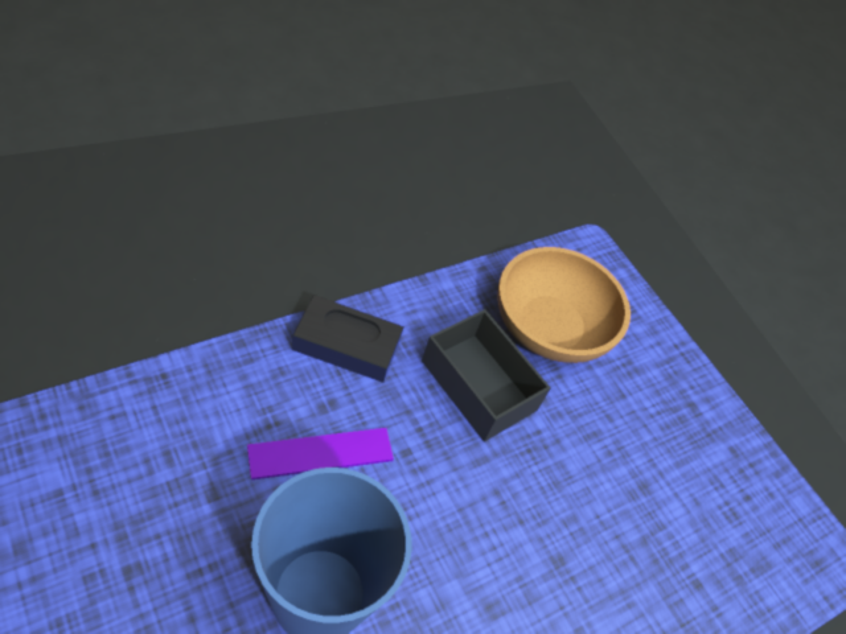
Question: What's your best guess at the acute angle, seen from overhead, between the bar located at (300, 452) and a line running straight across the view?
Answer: about 13 deg

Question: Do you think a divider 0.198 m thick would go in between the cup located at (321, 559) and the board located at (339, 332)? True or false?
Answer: false

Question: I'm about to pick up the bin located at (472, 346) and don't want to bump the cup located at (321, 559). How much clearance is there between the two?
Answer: about 0.121 m

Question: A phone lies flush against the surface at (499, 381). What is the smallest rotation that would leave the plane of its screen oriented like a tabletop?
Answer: about 0 deg

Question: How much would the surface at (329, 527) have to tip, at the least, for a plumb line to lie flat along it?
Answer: about 8 deg

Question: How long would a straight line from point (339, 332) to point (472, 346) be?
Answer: about 0.104 m

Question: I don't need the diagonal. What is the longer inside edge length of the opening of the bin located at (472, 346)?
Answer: about 0.074 m

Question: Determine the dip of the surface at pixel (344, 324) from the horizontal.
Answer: about 0 deg

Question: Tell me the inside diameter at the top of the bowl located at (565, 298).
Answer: about 0.095 m

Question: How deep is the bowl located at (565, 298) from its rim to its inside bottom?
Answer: about 0.031 m

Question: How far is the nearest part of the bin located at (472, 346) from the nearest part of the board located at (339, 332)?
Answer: about 0.020 m

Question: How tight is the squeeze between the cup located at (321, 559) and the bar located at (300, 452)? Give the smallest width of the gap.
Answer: about 0.051 m

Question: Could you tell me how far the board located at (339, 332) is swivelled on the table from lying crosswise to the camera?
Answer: about 17 deg

